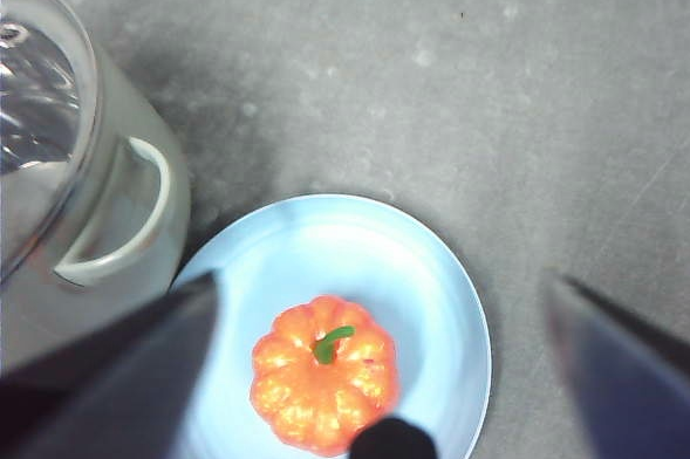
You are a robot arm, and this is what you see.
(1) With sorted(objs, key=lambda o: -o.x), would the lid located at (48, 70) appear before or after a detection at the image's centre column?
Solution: after
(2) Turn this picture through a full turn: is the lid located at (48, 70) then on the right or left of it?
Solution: left
